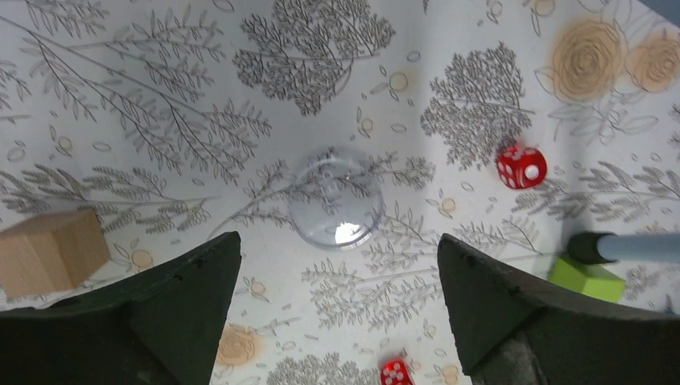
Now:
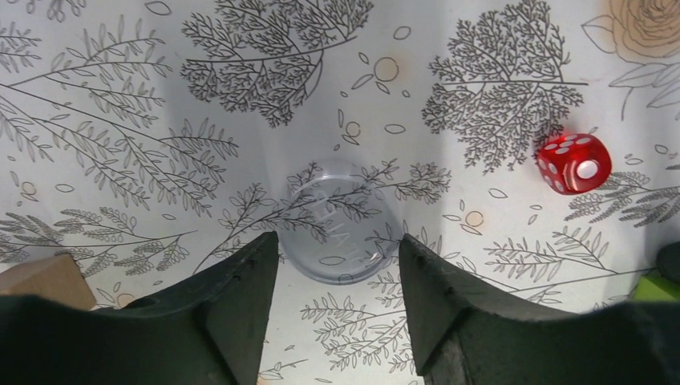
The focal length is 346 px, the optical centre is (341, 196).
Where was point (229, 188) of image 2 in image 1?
[257, 162]
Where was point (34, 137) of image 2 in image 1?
[81, 97]
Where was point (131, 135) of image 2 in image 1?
[176, 106]
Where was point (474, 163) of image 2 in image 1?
[453, 161]
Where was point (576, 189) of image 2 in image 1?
[523, 186]
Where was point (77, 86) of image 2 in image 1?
[135, 57]
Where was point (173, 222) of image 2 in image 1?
[201, 187]
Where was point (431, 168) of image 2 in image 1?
[421, 161]
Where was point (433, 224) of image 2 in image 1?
[418, 207]
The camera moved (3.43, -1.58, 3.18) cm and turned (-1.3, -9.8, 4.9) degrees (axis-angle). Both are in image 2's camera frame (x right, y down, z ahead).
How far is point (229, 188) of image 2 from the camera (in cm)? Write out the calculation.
In image 1: (257, 162)
Lens distortion: small
Without the rotation = (257, 162) rotated by (1.3, 9.8, -4.9) degrees = (315, 160)
Parallax in x = 315 - 229 = 86 px
Pixels from centre = 315 - 341 = -26 px
Depth = (focal length · move right - pixels from centre · move ahead) / parallax = (346 · 3.43 - (-26) · 3.18) / 86 = (1186.78 - (-82.68)) / 86 = 1269.46 / 86 = 14.8 cm
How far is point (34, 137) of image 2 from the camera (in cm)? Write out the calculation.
In image 1: (81, 97)
Lens distortion: small
Without the rotation = (81, 97) rotated by (1.3, 9.8, -4.9) degrees = (156, 117)
Parallax in x = 156 - 34 = 122 px
Pixels from centre = 156 - 341 = -185 px
Depth = (focal length · move right - pixels from centre · move ahead) / parallax = (346 · 3.43 - (-185) · 3.18) / 122 = (1186.78 - (-588.3)) / 122 = 1775.08 / 122 = 14.5 cm
